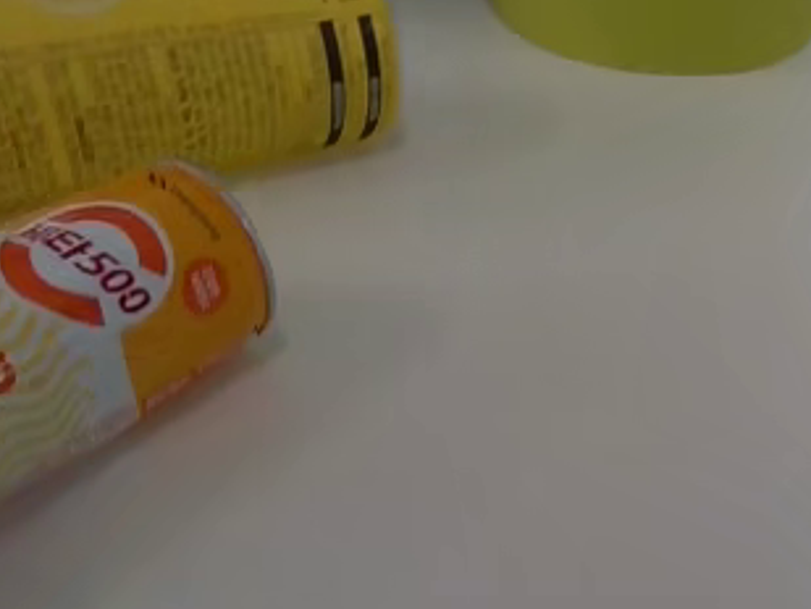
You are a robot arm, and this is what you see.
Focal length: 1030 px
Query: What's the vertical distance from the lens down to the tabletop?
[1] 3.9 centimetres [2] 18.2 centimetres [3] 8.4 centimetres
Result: 2
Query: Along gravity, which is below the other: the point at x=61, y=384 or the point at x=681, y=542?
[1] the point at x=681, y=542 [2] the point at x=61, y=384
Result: 1
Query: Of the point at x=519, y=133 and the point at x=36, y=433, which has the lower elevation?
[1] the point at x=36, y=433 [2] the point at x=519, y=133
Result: 2
